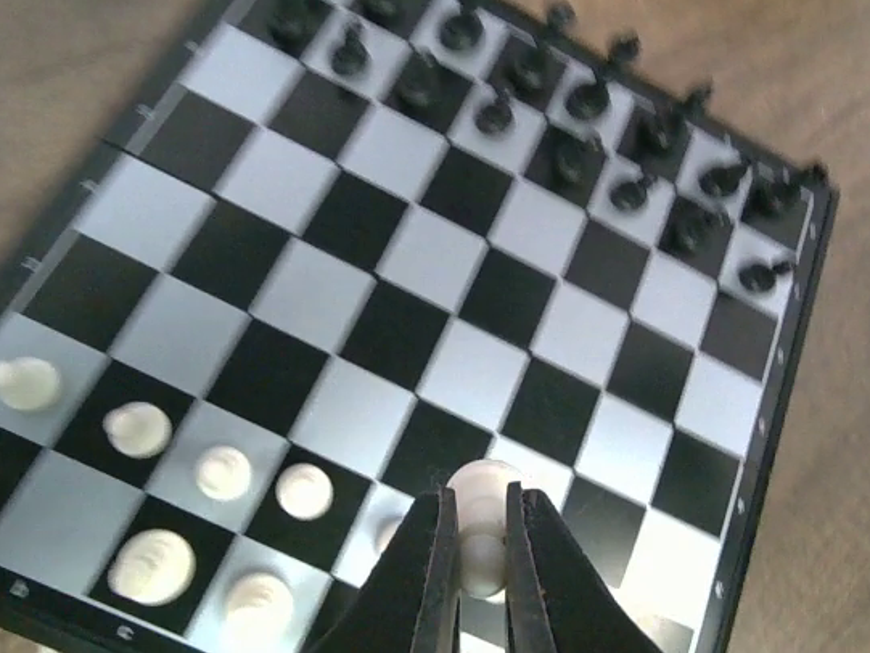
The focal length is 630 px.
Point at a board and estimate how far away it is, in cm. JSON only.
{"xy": [349, 283], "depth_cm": 22.4}
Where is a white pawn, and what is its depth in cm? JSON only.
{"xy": [24, 381], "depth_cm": 18.9}
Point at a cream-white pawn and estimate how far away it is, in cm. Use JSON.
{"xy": [139, 428], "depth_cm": 19.0}
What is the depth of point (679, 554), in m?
0.228
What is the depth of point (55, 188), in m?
0.224
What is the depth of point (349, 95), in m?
0.244
